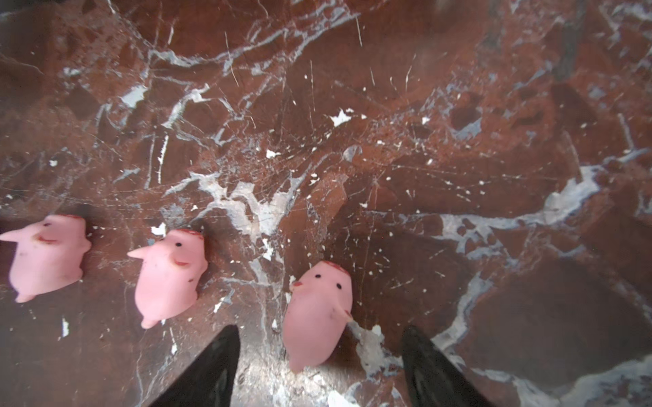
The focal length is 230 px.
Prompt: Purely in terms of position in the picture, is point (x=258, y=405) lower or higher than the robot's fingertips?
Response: lower

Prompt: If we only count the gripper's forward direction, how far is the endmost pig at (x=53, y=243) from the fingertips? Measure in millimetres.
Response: ~49 mm

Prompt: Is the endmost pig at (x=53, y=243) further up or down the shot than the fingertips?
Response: up

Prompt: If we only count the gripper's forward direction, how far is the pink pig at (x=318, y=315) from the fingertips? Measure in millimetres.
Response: ~13 mm

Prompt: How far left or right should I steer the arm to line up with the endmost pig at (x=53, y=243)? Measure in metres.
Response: 0.160 m to the left

